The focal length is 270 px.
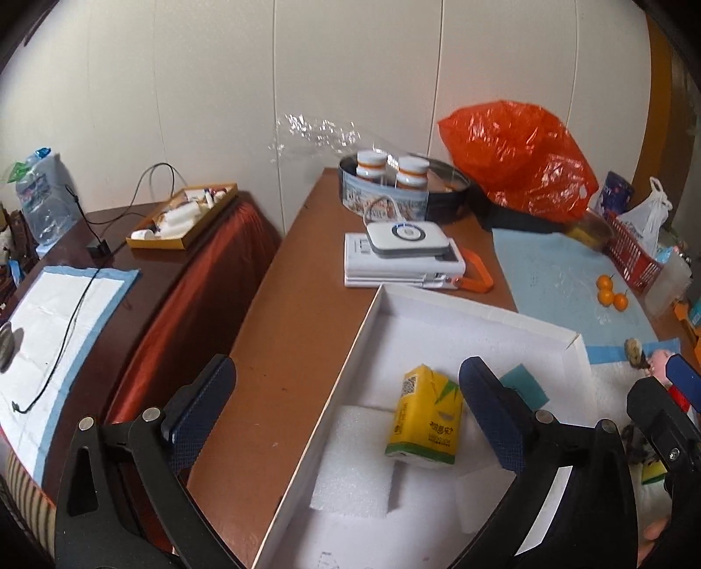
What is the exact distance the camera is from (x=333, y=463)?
163mm

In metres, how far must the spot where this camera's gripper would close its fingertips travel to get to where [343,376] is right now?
0.082

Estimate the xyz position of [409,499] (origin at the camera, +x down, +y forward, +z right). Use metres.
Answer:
(0.163, 0.155, 0.048)

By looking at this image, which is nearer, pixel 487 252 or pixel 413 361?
pixel 413 361

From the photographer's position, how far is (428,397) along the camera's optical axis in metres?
0.184

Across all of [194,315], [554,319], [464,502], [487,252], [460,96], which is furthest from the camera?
[460,96]

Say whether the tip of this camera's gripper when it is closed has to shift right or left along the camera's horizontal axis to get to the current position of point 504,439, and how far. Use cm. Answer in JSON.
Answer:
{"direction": "right", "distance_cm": 5.0}

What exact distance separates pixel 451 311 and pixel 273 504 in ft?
0.813

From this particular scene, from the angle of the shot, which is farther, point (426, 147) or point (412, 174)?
point (426, 147)

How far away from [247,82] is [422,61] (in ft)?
1.405

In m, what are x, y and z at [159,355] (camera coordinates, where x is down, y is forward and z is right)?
(0.111, 0.347, -0.302)

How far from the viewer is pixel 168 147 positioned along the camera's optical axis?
0.622 metres

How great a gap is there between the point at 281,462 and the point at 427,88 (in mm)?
722

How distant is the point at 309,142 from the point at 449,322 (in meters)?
0.478

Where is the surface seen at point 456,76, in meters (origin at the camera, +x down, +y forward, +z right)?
(-0.492, 0.453, 0.257)

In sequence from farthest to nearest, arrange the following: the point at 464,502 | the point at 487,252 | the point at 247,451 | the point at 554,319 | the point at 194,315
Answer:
1. the point at 194,315
2. the point at 487,252
3. the point at 554,319
4. the point at 247,451
5. the point at 464,502

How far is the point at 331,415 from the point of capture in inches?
7.42

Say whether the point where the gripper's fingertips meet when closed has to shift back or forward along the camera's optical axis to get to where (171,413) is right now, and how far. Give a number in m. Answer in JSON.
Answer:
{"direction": "back", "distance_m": 0.066}

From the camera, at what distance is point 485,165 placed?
39.6 centimetres

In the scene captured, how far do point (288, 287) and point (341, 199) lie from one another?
0.838ft

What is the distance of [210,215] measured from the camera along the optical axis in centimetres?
57.7

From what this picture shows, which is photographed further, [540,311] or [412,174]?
[412,174]

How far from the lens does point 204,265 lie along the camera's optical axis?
50.3cm

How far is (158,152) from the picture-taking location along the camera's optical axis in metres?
0.629

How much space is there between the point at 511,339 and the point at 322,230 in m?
0.315

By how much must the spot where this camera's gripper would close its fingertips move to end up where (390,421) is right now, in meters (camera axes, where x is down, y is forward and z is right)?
(0.071, 0.059, 0.034)

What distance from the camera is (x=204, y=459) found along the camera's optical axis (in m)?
0.167
